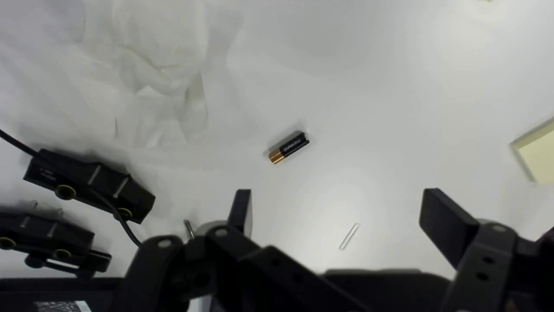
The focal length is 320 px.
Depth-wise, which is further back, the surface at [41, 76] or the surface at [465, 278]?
Of the surface at [41, 76] and the surface at [465, 278], the more remote from the camera is the surface at [41, 76].
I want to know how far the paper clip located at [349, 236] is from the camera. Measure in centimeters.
The estimated depth of the paper clip located at [349, 236] from the camera is 46.8 cm.
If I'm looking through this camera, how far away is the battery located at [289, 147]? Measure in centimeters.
By my estimate, the battery located at [289, 147] is 36.1 cm from the camera.
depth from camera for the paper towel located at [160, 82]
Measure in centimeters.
From where the picture was taken, the paper towel located at [160, 82] is about 32.2 cm away.
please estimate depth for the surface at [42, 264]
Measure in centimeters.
The photo places the surface at [42, 264] at a depth of 43.1 cm.
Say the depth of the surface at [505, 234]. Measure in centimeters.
Looking through the camera, the surface at [505, 234] is about 11.3 cm away.
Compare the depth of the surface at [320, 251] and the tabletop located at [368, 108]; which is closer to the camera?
Of the surface at [320, 251] and the tabletop located at [368, 108], nearest the camera position is the tabletop located at [368, 108].
